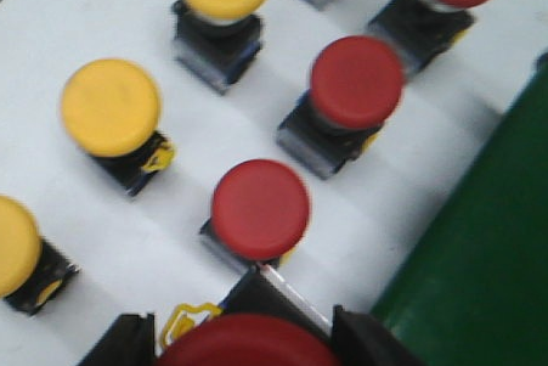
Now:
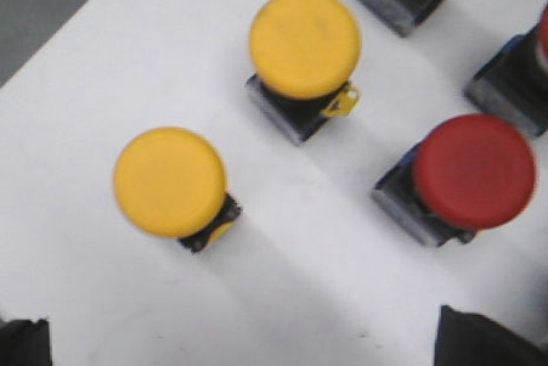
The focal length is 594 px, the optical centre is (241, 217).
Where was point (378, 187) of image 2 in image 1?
[201, 232]
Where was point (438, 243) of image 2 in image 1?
hidden
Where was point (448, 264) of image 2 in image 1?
hidden
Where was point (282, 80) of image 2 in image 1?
[91, 141]
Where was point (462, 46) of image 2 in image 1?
[269, 101]
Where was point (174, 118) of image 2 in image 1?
[6, 186]
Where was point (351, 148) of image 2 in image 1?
[181, 199]
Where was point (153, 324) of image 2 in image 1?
out of view
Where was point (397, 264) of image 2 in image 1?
hidden
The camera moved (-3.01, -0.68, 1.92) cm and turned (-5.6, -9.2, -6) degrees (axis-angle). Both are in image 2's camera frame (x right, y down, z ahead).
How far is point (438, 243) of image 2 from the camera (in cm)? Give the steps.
Match in image 1: hidden, so can't triangulate
Estimated depth ≈ 23.9 cm
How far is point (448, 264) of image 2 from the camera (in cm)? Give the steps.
Match in image 1: hidden, so can't triangulate
Estimated depth ≈ 26.1 cm
